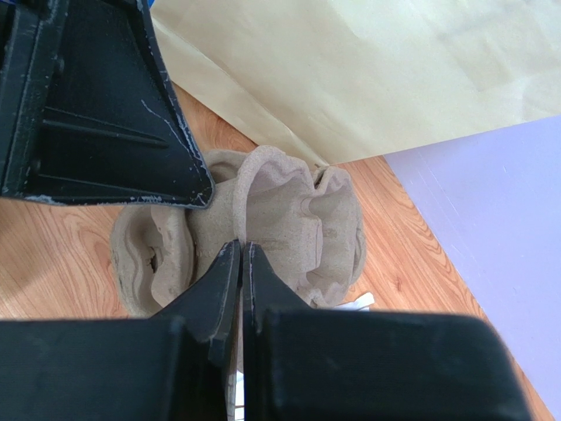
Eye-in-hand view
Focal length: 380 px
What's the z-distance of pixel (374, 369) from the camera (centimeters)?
3.2 cm
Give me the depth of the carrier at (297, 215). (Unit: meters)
0.197 m
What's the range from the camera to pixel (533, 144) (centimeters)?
36.5 cm
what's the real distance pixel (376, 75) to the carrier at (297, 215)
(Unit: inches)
4.7 in
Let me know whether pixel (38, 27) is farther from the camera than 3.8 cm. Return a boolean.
True
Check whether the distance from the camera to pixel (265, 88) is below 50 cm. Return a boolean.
True
